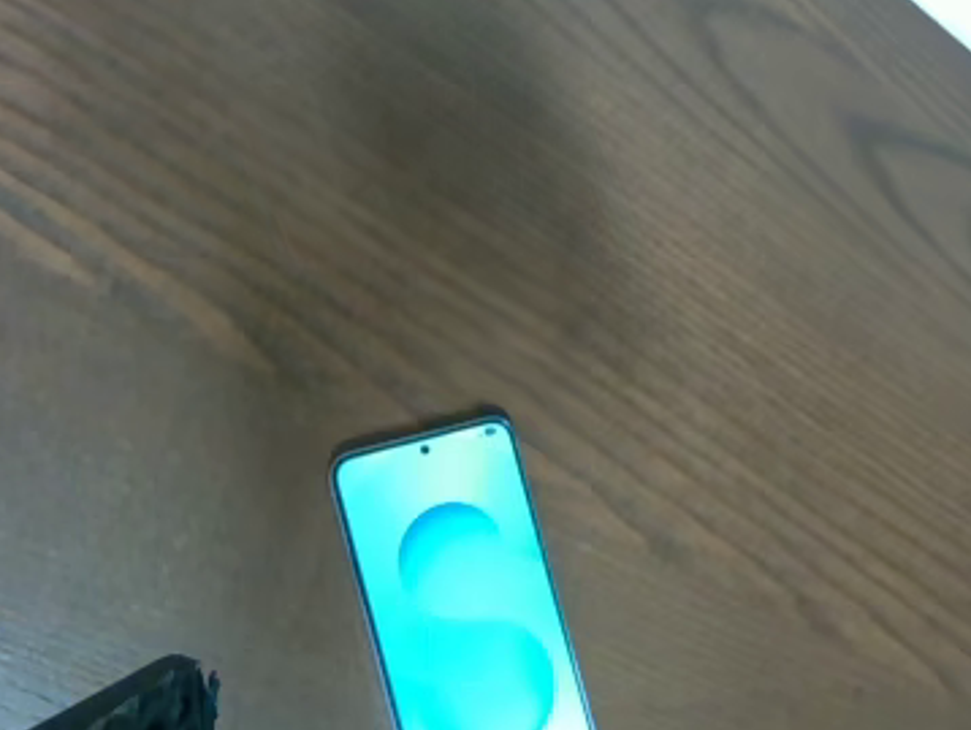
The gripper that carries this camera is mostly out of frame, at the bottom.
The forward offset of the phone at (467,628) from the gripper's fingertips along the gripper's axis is 177 mm.
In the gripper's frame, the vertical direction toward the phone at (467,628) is down.
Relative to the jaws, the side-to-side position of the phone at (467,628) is 47 mm to the left.
